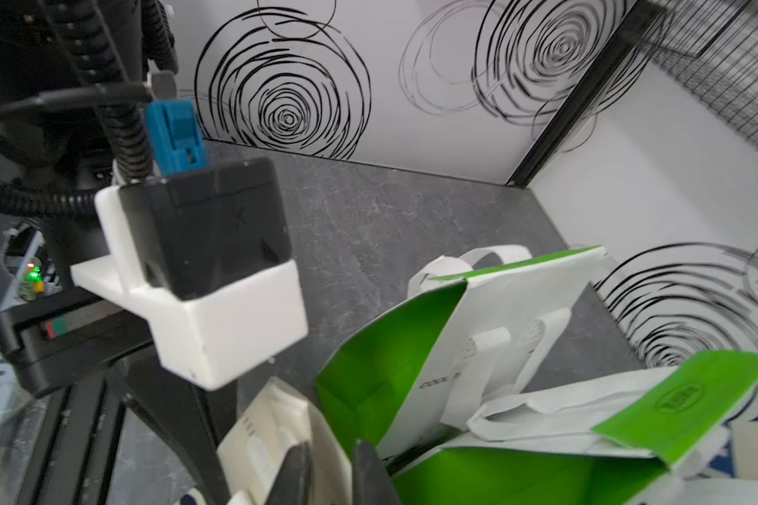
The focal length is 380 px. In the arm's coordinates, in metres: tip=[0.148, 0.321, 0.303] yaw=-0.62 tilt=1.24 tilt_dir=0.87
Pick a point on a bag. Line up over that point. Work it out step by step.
Bag: pixel (579, 466)
Going straight down, the gripper lands at: (325, 473)
Offset right in the picture ~ 0.175 m
Offset up in the picture ~ 0.040 m
Picture right, in the arm's axes = (cos(yaw), sin(yaw)) = (cos(-0.62), sin(-0.62)) = (0.814, -0.581)
Picture up, in the arm's axes = (-sin(yaw), cos(yaw)) = (0.581, 0.814)
Move = offset right * picture right + offset up * picture up = 0.175 * (0.814, -0.581) + 0.040 * (0.581, 0.814) = (0.166, -0.069) m
Target = tip + move = (0.148, 0.321) + (0.166, -0.069) = (0.314, 0.252) m
Distance to move = sqrt(0.166**2 + (-0.069)**2) = 0.180 m
Lined up to begin with (within 0.02 m)? 0.180 >= 0.02, so no
